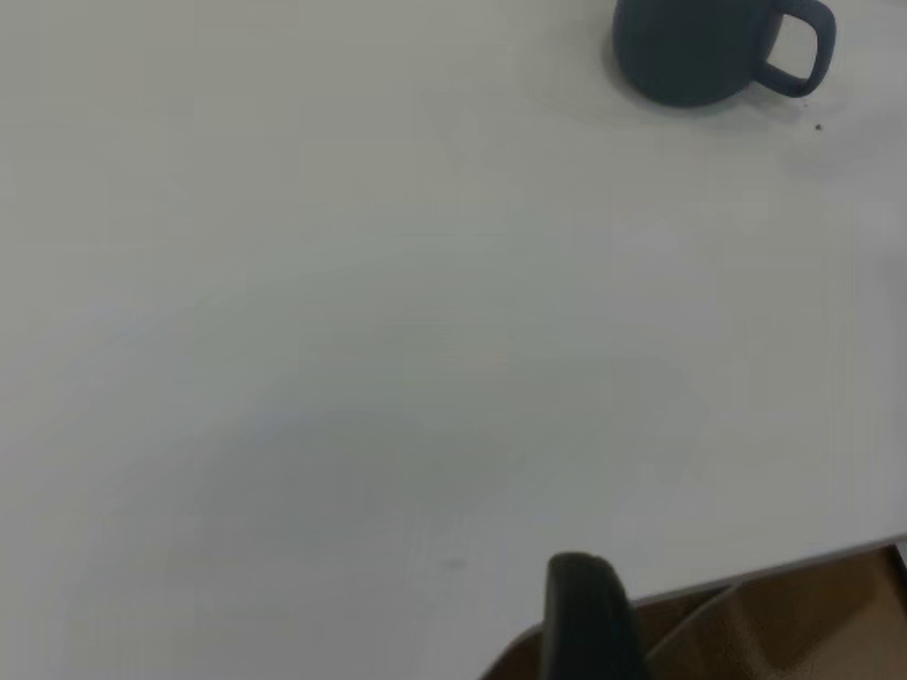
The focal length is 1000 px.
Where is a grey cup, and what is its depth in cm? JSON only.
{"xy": [703, 46], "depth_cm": 54.7}
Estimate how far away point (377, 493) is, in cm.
48.7
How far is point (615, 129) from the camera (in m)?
0.587
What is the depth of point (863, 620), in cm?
131.7
